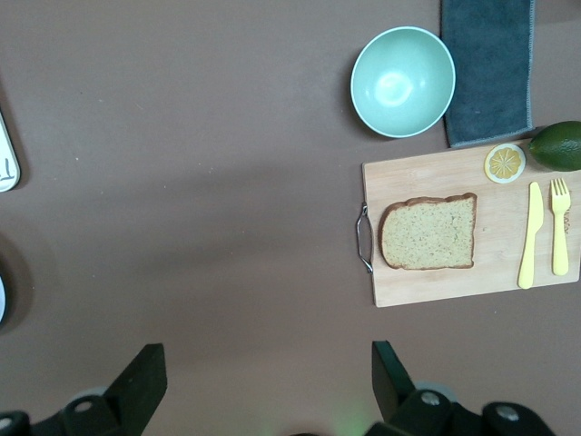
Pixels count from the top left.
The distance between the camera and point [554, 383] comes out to 61.8 cm.
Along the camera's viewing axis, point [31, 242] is 55.5 cm out.
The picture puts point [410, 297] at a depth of 56.5 cm.
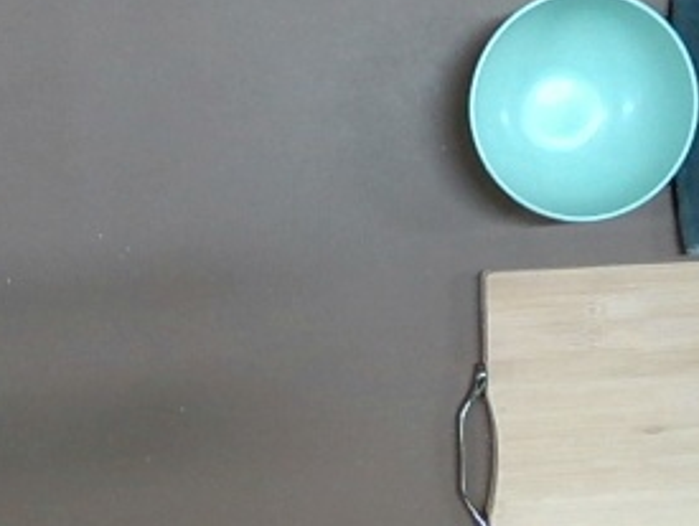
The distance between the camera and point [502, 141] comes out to 60.3 cm.
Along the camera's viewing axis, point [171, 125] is 60.5 cm out.
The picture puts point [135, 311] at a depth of 61.7 cm.
